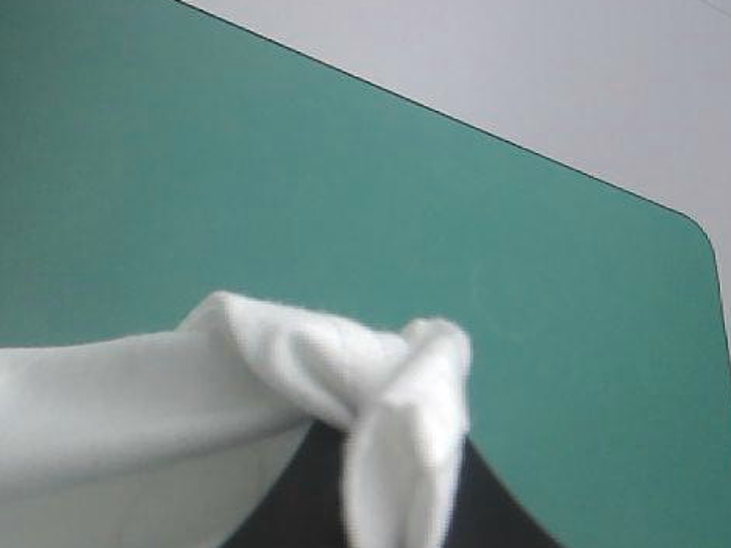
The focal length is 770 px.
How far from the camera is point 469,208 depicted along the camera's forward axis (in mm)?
538

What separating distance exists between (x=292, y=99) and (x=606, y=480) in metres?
0.32

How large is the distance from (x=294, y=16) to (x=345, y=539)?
0.50 m

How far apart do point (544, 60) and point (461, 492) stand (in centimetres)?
60.6

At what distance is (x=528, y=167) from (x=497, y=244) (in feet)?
0.27

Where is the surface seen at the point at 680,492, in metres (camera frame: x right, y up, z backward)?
(0.210, -0.145, -0.522)

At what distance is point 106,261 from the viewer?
0.41m

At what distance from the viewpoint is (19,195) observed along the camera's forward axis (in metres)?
0.40

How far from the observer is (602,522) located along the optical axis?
48.4 centimetres

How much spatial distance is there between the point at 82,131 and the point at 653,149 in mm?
470

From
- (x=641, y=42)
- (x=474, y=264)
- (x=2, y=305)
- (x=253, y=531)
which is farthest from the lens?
(x=641, y=42)

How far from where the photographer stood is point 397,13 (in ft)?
1.91

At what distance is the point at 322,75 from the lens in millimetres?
524

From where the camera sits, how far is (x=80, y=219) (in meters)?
0.41

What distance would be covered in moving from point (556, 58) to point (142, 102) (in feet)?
1.20

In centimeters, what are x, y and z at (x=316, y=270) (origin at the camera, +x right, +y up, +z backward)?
(-2.9, 0.2, -46.2)

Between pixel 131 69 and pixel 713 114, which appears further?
pixel 713 114

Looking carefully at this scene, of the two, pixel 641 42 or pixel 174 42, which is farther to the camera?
pixel 641 42

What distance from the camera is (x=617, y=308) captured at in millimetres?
566

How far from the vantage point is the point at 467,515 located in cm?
8.4

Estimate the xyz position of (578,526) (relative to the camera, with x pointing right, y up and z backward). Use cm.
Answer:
(12.9, -15.3, -47.4)

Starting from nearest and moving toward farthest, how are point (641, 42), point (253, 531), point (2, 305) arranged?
point (253, 531), point (2, 305), point (641, 42)

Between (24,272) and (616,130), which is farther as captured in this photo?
(616,130)
